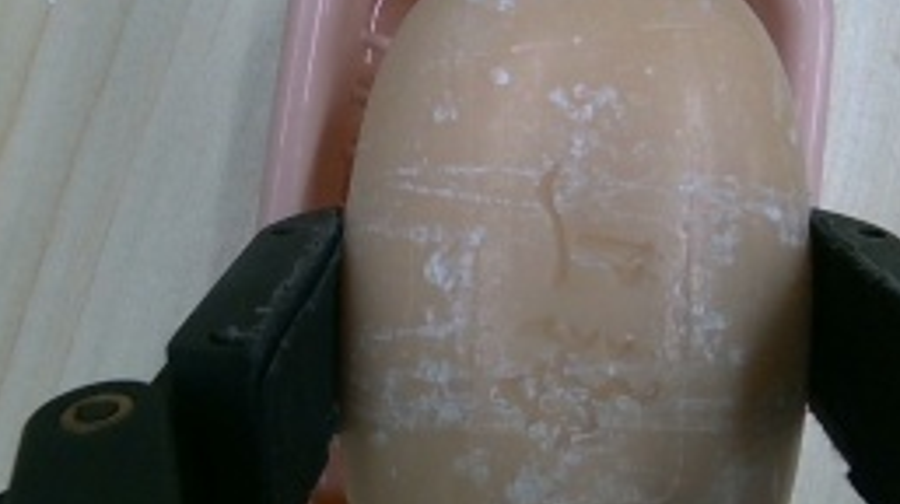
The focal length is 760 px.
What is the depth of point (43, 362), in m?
0.146
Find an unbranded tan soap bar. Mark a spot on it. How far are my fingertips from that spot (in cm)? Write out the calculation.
Where the fingertips would meet: at (569, 257), depth: about 11.2 cm
Unbranded tan soap bar: at (576, 320), depth: about 7.6 cm
Ahead = object depth - fingertip depth = 7.6 - 11.2 = -3.6 cm
Right of the fingertips: about -0.3 cm
Down from the fingertips: about 0.4 cm
Straight-line distance = sqrt(ahead^2 + right^2 + down^2) = sqrt((-3.6)^2 + (-0.3)^2 + 0.4^2) = 3.6 cm
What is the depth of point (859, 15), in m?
0.152
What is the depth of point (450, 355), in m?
0.077
